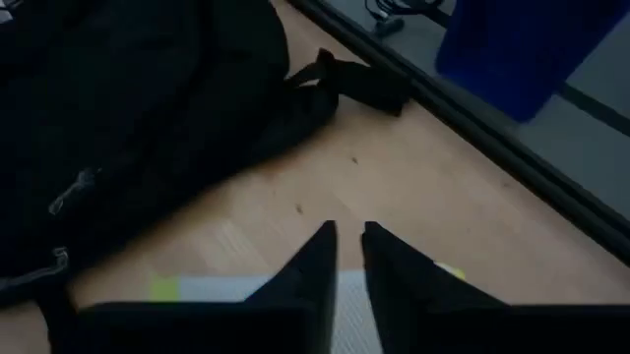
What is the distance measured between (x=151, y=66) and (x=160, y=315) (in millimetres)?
329

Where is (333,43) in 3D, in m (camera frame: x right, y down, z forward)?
(0.019, -0.157, 0.372)

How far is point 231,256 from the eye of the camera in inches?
11.64

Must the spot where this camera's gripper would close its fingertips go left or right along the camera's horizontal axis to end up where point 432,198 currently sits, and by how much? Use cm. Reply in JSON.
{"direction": "right", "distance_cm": 9.6}

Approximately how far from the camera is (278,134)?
0.315 m

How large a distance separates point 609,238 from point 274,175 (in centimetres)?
29.0

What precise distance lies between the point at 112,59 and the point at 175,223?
0.183 metres

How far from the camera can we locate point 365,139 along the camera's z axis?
1.058ft

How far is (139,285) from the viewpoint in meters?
0.296

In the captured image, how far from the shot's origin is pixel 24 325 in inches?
11.63

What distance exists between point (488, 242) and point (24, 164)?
436mm

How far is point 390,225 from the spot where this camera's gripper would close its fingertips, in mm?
189

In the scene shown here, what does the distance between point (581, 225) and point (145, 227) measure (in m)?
0.391

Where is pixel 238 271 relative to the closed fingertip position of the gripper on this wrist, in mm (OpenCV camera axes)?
(-81, 66, 180)

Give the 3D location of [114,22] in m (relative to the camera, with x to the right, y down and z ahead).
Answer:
(-0.226, -0.175, 0.353)

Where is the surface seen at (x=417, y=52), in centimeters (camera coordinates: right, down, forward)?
(11.3, -14.1, 35.6)

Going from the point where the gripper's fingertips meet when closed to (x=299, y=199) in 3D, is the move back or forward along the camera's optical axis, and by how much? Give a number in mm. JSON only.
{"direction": "forward", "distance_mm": 198}

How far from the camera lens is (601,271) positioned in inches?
10.04

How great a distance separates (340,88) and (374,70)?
0.123 ft

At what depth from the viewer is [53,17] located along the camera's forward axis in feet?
1.297

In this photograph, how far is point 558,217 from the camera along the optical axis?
273 mm

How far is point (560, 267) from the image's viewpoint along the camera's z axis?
10.22 inches
